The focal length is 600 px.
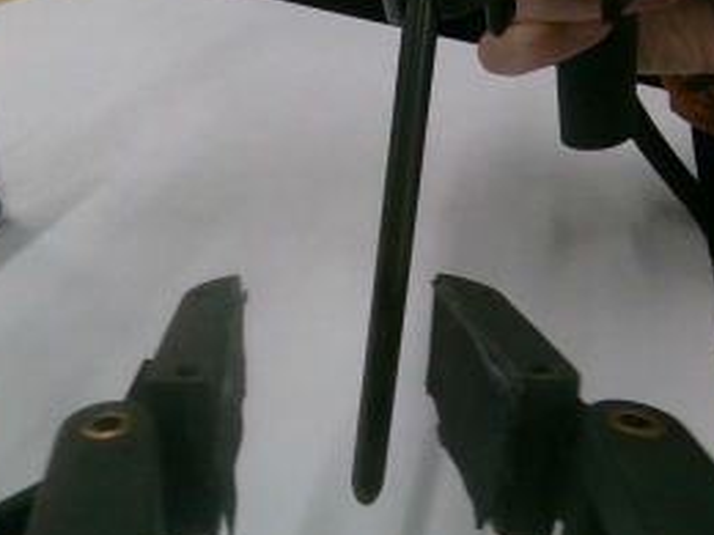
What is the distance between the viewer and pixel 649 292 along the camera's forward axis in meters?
0.285

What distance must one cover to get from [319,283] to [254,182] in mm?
79

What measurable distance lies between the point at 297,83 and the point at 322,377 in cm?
25.1

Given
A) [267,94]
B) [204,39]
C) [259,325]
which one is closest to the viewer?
[259,325]

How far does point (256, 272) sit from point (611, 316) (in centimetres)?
15.0

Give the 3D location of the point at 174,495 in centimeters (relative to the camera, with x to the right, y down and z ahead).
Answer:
(-2.3, 2.9, 7.2)

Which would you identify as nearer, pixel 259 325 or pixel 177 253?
pixel 259 325

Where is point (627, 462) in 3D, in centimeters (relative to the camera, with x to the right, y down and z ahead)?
(2.9, 2.1, 6.7)

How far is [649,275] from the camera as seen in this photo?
0.295 metres

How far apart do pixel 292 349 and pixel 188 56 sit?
0.275m

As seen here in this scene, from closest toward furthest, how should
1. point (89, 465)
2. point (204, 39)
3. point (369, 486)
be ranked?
point (89, 465)
point (369, 486)
point (204, 39)

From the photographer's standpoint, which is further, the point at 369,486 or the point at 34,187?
the point at 34,187

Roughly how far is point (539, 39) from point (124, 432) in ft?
0.553

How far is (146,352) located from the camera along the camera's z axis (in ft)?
0.655

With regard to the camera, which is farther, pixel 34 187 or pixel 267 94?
pixel 267 94

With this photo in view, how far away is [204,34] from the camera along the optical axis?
1.446ft

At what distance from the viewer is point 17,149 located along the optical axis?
0.925 feet

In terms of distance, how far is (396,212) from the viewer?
0.334ft

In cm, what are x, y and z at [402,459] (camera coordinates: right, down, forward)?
(1.4, 6.0, 18.8)

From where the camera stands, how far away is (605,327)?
10.18 inches

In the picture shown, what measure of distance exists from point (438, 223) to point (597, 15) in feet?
0.425

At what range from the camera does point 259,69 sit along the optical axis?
0.407 meters

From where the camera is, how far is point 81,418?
6.6cm
